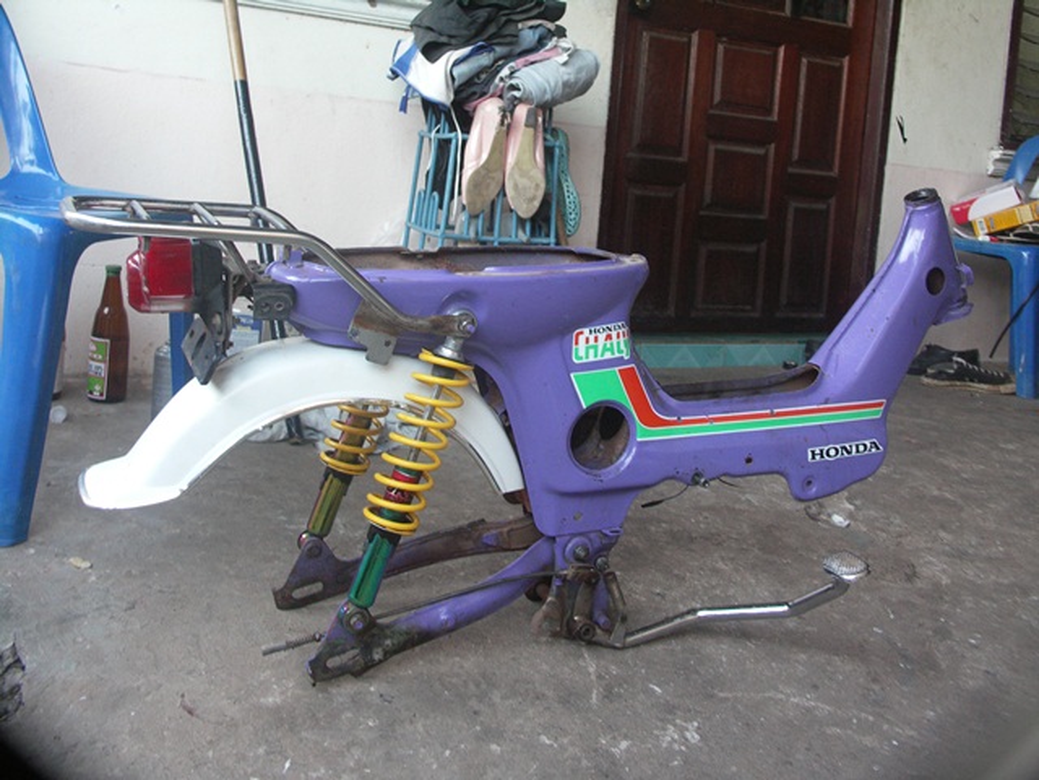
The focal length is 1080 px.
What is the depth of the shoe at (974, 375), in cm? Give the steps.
Edges: (921, 376), (1016, 388)
True size parallel to the image plane ≈ 29.4 cm
Apparent size = √((1016 − 921)² + (388 − 376)²) = 96 px
Depth = focal length × true size / apparent size = 1080 × 29.4 / 96 = 330.8 cm
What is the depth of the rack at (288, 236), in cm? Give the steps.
Edges: (72, 196), (471, 335)
True size parallel to the image plane ≈ 37.7 cm
Apparent size = √((471 − 72)² + (335 − 196)²) = 423 px
Depth = focal length × true size / apparent size = 1080 × 37.7 / 423 = 96.3 cm
